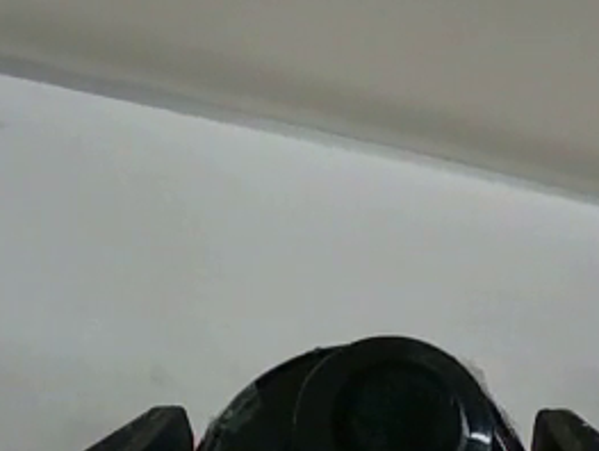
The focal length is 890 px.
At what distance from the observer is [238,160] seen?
613 millimetres

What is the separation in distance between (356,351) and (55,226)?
0.452 m

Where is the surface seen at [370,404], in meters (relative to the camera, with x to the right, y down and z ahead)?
(0.009, 0.022, 0.108)

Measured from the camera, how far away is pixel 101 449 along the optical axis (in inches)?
4.84

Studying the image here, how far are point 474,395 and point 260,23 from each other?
527mm

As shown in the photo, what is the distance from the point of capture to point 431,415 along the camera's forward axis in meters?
0.107

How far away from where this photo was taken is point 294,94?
653 millimetres

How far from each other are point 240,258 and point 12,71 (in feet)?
0.657

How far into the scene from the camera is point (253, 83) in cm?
64.9

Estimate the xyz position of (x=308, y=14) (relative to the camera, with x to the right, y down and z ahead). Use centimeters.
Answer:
(0.8, -13.6, 60.3)

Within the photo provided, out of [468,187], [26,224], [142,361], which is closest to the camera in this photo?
[142,361]

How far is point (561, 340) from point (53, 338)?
0.321 metres

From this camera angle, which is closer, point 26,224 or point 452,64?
point 26,224

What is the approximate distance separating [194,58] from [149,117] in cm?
5.6

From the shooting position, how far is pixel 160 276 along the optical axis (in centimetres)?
53.6

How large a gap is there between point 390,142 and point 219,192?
5.78 inches

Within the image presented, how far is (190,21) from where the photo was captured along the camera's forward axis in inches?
24.23

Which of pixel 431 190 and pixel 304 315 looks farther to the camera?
pixel 431 190

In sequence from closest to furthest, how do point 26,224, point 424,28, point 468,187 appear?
1. point 26,224
2. point 424,28
3. point 468,187

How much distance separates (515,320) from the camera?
1.911ft

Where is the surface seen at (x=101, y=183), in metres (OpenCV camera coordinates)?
(-0.121, -0.024, 0.571)

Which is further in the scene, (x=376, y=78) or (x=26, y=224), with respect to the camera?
(x=376, y=78)

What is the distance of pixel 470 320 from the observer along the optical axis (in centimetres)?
57.2
